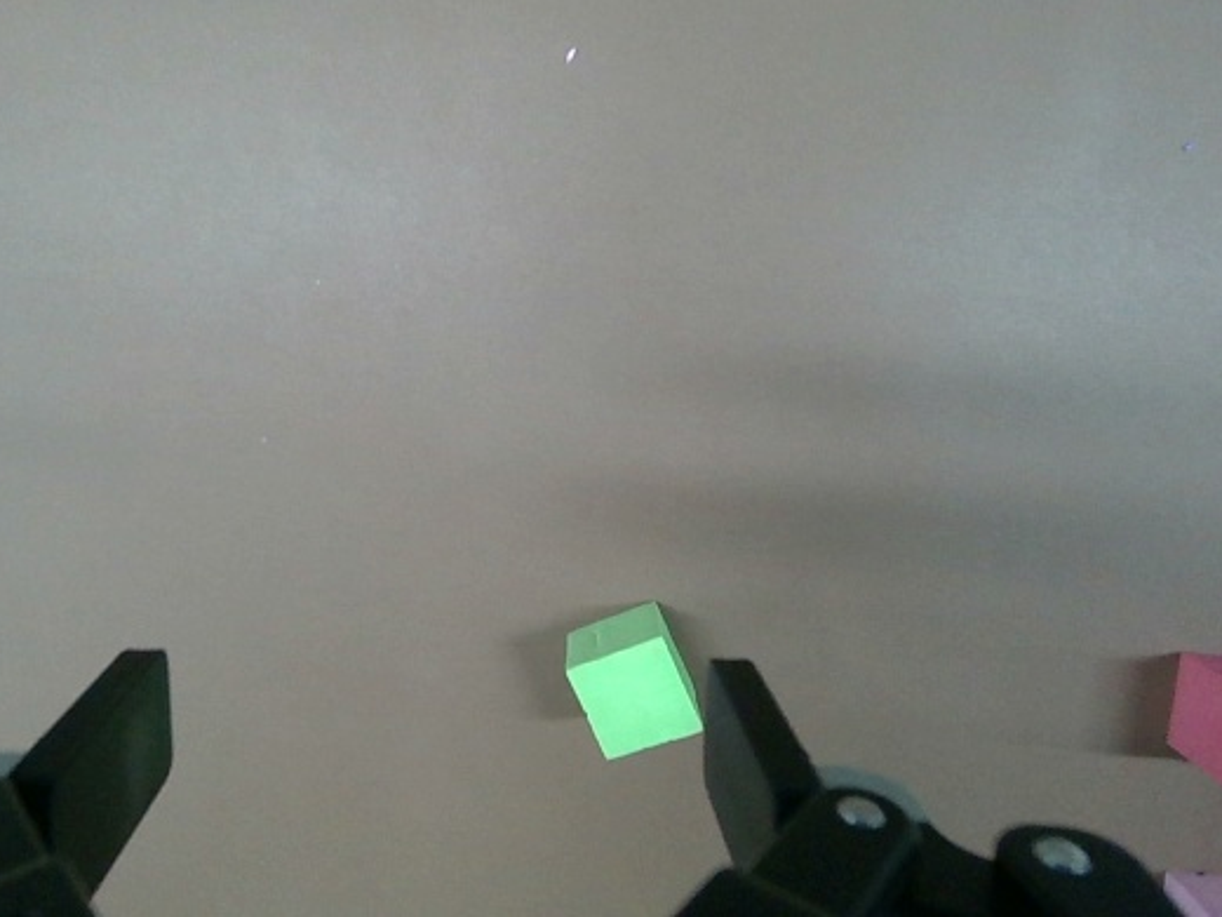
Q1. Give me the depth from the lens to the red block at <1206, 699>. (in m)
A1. Around 0.520 m.

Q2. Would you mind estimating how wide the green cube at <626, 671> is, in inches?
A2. Around 2.4 in.

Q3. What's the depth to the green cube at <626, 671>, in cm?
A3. Around 51.9 cm.

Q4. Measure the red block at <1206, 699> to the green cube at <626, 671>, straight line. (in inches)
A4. Around 13.2 in.

